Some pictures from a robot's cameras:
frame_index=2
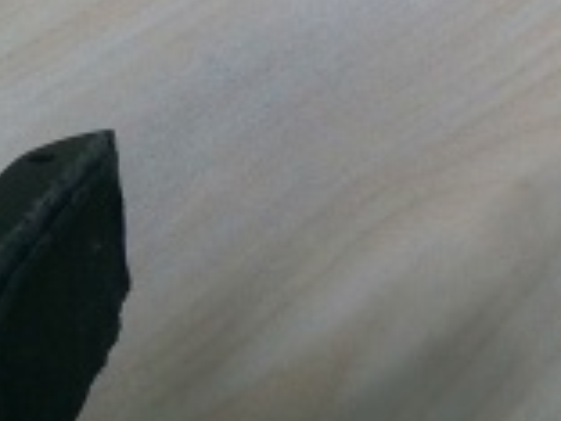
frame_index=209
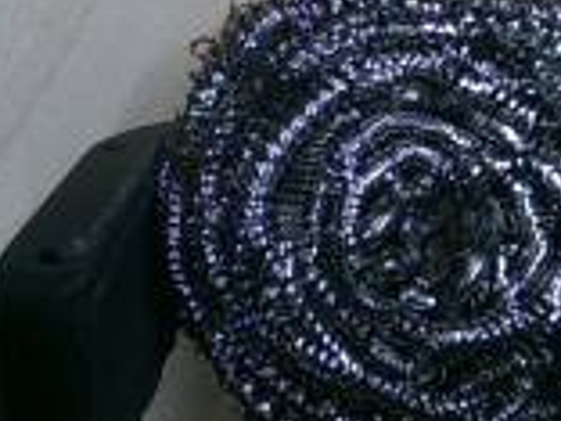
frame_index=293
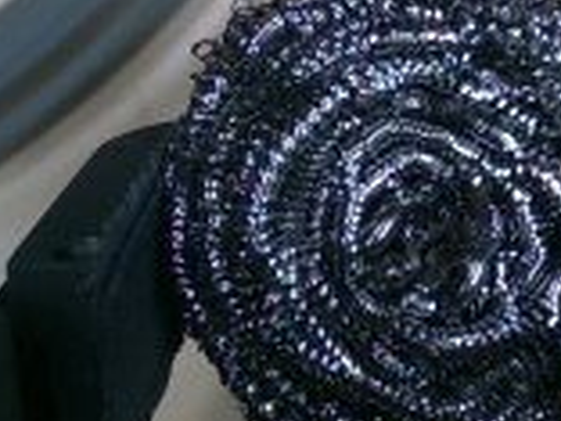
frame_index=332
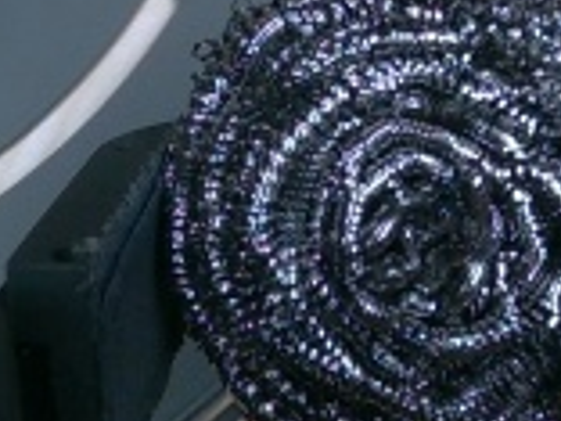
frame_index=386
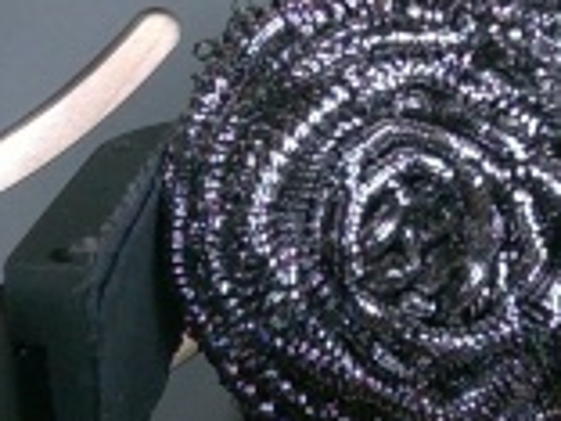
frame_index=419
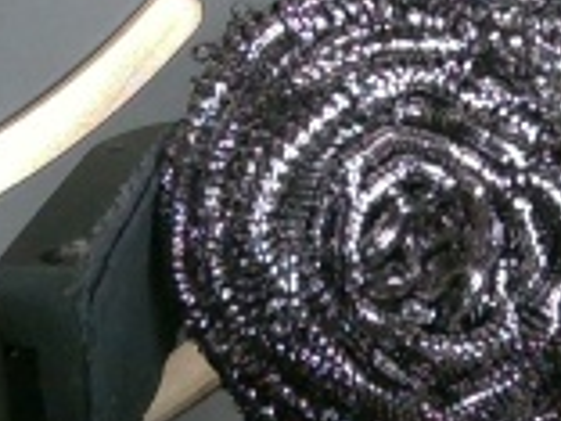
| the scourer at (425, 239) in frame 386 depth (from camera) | 7.8 cm |
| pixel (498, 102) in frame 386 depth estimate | 7.7 cm |
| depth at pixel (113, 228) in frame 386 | 7.6 cm |
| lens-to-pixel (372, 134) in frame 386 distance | 7.7 cm |
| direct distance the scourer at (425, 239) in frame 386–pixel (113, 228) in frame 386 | 3.1 cm |
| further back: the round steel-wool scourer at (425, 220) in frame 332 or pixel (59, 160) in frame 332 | pixel (59, 160) in frame 332 |
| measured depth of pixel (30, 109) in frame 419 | 11.4 cm |
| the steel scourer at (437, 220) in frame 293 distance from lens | 7.9 cm |
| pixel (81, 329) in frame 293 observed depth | 7.1 cm |
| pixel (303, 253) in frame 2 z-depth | 13.3 cm |
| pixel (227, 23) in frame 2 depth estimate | 14.5 cm |
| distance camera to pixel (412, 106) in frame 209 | 7.6 cm |
